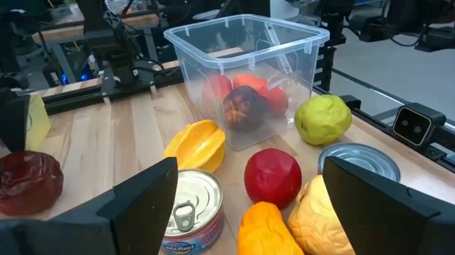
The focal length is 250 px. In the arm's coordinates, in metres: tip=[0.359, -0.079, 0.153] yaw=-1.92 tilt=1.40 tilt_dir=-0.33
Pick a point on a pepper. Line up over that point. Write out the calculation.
Pepper: at (265, 239)
Going straight down, the gripper lands: below the picture
Offset right in the picture ≈ 0.002 m
Offset up in the picture ≈ 0.042 m
Picture right, in the arm's axes = (cos(yaw), sin(yaw)) = (cos(-1.92), sin(-1.92)) = (-0.342, -0.940)
Picture up, in the arm's axes = (-sin(yaw), cos(yaw)) = (0.940, -0.342)
Move = offset right × picture right + offset up × picture up = 0.002 × (-0.342, -0.940) + 0.042 × (0.940, -0.342) = (0.039, -0.016) m
Target = tip + move = (0.359, -0.079) + (0.039, -0.016) = (0.398, -0.095) m
Distance to move = √(0.039² + (-0.016)²) = 0.042 m
Lined up to begin with (within 0.02 m)? 0.042 ≥ 0.02, so no
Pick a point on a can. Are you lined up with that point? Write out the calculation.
Can: at (360, 154)
Going straight down, the gripper lands: below the picture
Offset right in the picture ≈ 0.131 m
Offset up in the picture ≈ 0.153 m
Picture right, in the arm's axes = (cos(yaw), sin(yaw)) = (cos(-1.92), sin(-1.92)) = (-0.342, -0.940)
Picture up, in the arm's axes = (-sin(yaw), cos(yaw)) = (0.940, -0.342)
Move = offset right × picture right + offset up × picture up = 0.131 × (-0.342, -0.940) + 0.153 × (0.940, -0.342) = (0.099, -0.175) m
Target = tip + move = (0.359, -0.079) + (0.099, -0.175) = (0.458, -0.254) m
Distance to move = √(0.099² + (-0.175)²) = 0.201 m
Lined up (within 0.02 m)? 0.201 ≥ 0.02, so no
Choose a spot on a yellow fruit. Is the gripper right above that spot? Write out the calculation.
Yellow fruit: at (323, 114)
Going straight down, the gripper lands: below the picture
Offset right in the picture ≈ 0.101 m
Offset up in the picture ≈ 0.206 m
Picture right, in the arm's axes = (cos(yaw), sin(yaw)) = (cos(-1.92), sin(-1.92)) = (-0.342, -0.940)
Picture up, in the arm's axes = (-sin(yaw), cos(yaw)) = (0.940, -0.342)
Move = offset right × picture right + offset up × picture up = 0.101 × (-0.342, -0.940) + 0.206 × (0.940, -0.342) = (0.159, -0.165) m
Target = tip + move = (0.359, -0.079) + (0.159, -0.165) = (0.518, -0.244) m
Distance to move = √(0.159² + (-0.165)²) = 0.229 m
Lined up (within 0.02 m)? 0.229 ≥ 0.02, so no
